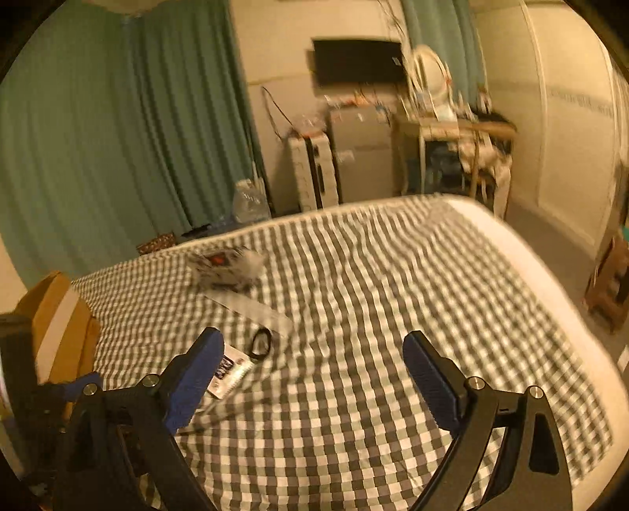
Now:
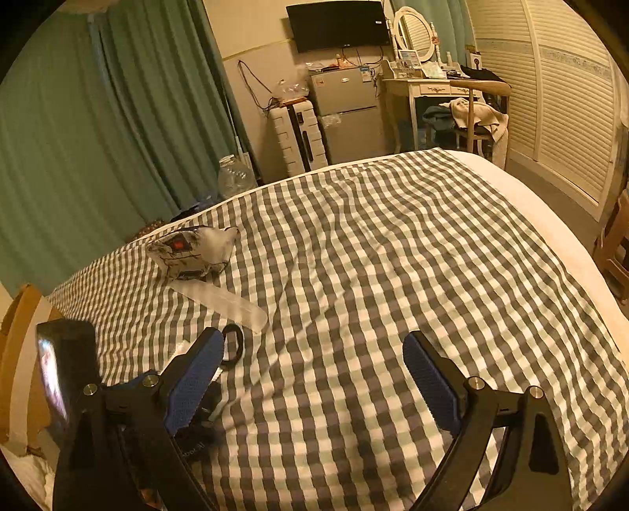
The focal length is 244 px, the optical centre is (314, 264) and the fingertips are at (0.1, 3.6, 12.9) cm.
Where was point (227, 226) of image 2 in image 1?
[259, 250]
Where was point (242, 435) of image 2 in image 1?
[267, 412]
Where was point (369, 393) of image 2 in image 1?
[370, 381]
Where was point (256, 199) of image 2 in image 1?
[284, 230]
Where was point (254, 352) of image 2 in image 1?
[281, 349]
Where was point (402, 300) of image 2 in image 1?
[398, 317]
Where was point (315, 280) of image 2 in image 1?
[332, 298]
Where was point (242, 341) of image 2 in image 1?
[271, 341]
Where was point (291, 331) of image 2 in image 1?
[312, 335]
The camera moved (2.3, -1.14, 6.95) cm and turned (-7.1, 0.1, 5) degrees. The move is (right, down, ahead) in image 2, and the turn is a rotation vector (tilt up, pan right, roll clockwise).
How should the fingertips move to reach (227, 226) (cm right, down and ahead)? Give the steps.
Same point in image 1: (259, 250)
Lens distortion: too large to triangulate
Depth by eye ≈ 31.4 cm
Right of the camera ≈ -11.7 cm
Down from the camera ≈ -5.1 cm
From the fingertips = (right, down, depth) - fingertips = (-11.7, -5.1, 31.4) - (0.1, 3.6, 12.9) = (-11.8, -8.7, 18.5) cm
Between the fingers? no
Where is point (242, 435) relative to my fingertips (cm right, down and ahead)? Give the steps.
Same point in image 1: (267, 412)
Lens distortion: too large to triangulate
Depth by eye ≈ 15.1 cm
Right of the camera ≈ -5.7 cm
Down from the camera ≈ 13.6 cm
From the fingertips = (right, down, depth) - fingertips = (-5.7, 13.6, 15.1) - (0.1, 3.6, 12.9) = (-5.8, 10.0, 2.2) cm
Between the fingers? no
